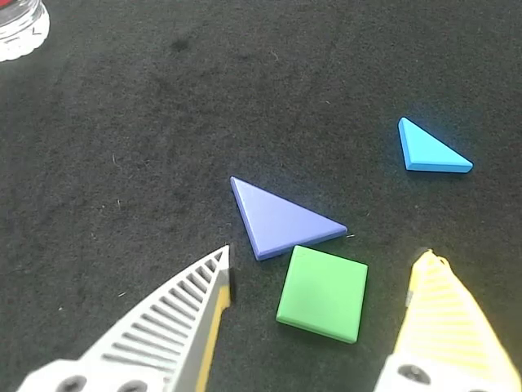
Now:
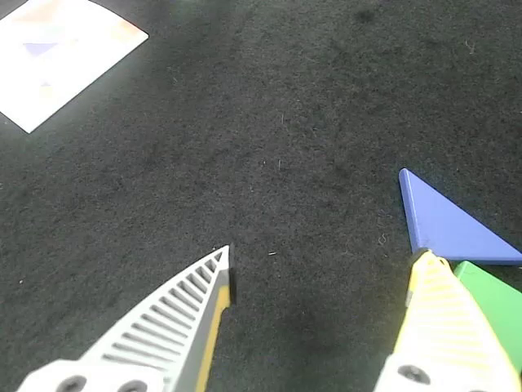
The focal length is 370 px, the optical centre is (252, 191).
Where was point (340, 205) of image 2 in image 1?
[183, 227]
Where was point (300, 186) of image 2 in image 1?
[142, 219]
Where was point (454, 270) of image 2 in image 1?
[291, 256]
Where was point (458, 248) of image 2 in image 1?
[289, 235]
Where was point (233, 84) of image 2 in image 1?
[59, 137]
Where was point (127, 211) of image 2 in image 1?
out of view
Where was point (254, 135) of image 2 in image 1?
[89, 181]
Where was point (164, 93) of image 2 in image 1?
out of view
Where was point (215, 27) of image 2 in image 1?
[33, 84]
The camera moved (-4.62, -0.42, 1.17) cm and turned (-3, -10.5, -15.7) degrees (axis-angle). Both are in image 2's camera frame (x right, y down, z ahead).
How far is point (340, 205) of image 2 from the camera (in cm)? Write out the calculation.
Match in image 1: (183, 227)
Lens distortion: small
With the camera's turn undone = (183, 227) rotated by (3, 10.5, 15.7) degrees = (247, 197)
Shift in x = 247 - 340 = -93 px
Pixels from centre = 247 - 252 = -5 px
Depth = (focal length · move right - pixels from centre · move ahead) / shift = (370 · (-4.62) - (-5) · 1.17) / (-93) = (-1709.4 - (-5.85)) / (-93) = -1703.55 / (-93) = 18.3 cm
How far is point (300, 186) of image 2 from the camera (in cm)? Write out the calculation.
Match in image 1: (142, 219)
Lens distortion: small
With the camera's turn undone = (142, 219) rotated by (3, 10.5, 15.7) degrees = (211, 178)
Shift in x = 211 - 300 = -89 px
Pixels from centre = 211 - 252 = -41 px
Depth = (focal length · move right - pixels from centre · move ahead) / shift = (370 · (-4.62) - (-41) · 1.17) / (-89) = (-1709.4 - (-47.97)) / (-89) = -1661.43 / (-89) = 18.7 cm
